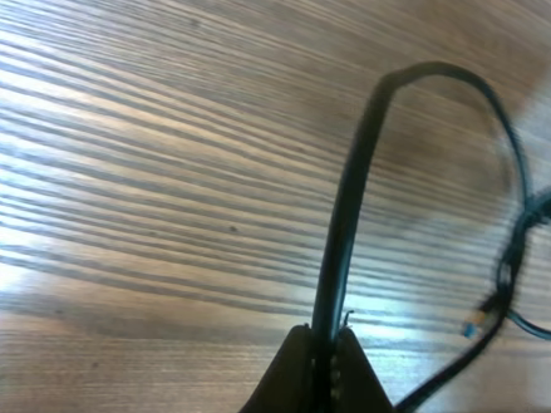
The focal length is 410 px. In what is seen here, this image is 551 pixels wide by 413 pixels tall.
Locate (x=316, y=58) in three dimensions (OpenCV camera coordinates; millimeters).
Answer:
(22, -78, 213)

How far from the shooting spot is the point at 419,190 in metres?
0.255

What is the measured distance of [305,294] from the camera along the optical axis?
26.8cm

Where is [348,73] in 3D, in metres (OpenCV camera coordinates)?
(0.040, -0.073, 0.218)

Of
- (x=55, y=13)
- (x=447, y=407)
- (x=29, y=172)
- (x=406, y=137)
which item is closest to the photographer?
(x=55, y=13)

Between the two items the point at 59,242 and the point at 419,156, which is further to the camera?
the point at 419,156

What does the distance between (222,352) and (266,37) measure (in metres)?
0.194

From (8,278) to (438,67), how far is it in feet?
0.852

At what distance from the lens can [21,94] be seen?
0.195 m

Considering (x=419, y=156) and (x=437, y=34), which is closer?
(x=437, y=34)

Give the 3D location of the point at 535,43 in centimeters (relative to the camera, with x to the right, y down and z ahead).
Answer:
(16.1, -10.1, 23.3)

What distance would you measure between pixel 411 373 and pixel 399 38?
25.4cm

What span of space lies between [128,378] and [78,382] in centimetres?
2.7

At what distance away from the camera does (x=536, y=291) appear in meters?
0.317

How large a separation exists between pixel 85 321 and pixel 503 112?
0.931ft

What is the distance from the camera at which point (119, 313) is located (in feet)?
0.808

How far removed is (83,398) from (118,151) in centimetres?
15.9

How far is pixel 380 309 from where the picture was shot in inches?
11.29

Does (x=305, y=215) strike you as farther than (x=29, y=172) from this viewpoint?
Yes

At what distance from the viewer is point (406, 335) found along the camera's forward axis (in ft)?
0.992

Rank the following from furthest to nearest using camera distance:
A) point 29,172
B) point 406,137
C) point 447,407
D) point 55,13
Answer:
point 447,407, point 406,137, point 29,172, point 55,13

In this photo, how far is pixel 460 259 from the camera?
28.5 cm

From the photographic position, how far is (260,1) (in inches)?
7.79
